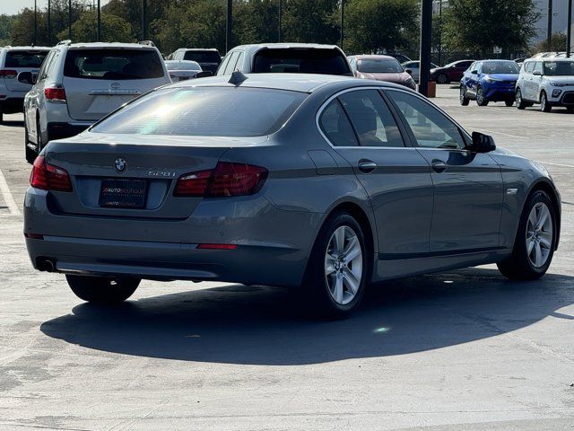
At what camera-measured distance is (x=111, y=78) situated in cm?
1981

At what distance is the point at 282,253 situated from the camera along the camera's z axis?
317 inches

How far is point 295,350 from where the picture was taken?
25.0 feet

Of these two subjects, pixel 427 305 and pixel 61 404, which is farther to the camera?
pixel 427 305

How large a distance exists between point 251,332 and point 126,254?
0.86 m

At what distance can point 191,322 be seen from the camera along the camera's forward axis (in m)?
8.49

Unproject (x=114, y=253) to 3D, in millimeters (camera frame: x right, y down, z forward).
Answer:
(-992, 219, 8039)

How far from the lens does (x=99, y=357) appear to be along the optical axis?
7.35 m

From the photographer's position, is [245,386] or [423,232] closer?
[245,386]

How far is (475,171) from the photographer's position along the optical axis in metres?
9.81

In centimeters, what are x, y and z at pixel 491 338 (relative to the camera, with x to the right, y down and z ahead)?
(118, 71, 811)

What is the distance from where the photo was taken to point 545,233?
34.9 ft

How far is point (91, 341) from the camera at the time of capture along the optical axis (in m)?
7.81

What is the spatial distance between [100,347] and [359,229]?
188cm

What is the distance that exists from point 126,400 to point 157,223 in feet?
5.74

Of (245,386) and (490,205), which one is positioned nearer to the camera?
(245,386)

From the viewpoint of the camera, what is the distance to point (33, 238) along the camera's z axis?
27.6 feet

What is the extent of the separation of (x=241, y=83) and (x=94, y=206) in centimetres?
147

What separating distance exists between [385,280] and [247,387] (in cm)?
254

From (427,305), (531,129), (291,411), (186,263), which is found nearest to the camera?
(291,411)

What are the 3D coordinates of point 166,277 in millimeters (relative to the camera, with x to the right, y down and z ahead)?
(-687, 355, 7965)

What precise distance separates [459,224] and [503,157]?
0.89 m

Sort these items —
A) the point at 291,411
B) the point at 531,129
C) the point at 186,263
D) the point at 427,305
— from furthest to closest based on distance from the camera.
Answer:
the point at 531,129 > the point at 427,305 > the point at 186,263 > the point at 291,411
